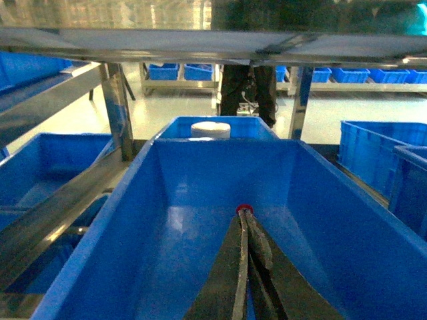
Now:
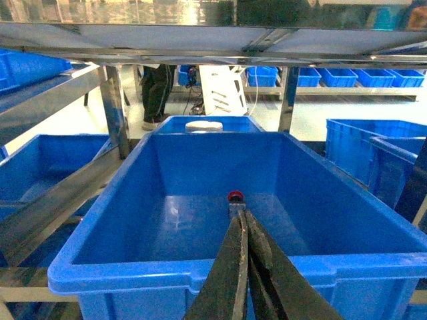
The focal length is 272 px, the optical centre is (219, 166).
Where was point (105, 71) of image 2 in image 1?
[107, 69]
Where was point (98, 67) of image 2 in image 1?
[99, 64]
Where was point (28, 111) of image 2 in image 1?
[21, 116]
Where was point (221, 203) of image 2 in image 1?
[229, 217]
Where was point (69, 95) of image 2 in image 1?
[68, 95]
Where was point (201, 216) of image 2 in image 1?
[207, 231]
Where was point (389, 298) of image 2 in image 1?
out of view
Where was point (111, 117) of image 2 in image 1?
[113, 116]
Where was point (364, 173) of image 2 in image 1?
[383, 183]
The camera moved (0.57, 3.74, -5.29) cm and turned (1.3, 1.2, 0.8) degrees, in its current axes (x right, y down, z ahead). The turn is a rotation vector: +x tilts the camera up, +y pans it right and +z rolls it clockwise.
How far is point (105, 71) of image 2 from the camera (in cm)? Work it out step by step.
Match in image 1: (107, 69)
Lens distortion: small
Without the rotation = (107, 69) rotated by (-1.3, -1.2, -0.8) degrees = (100, 77)
Disparity in y = 77 - 71 = 6 px, too small to triangulate
Estimated depth ≈ 94.6 cm
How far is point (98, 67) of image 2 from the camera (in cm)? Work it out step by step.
Match in image 1: (99, 64)
Lens distortion: small
Without the rotation = (99, 64) rotated by (-1.3, -1.2, -0.8) degrees = (92, 72)
Disparity in x = 92 - 98 = -6 px, too small to triangulate
Estimated depth ≈ 91.0 cm
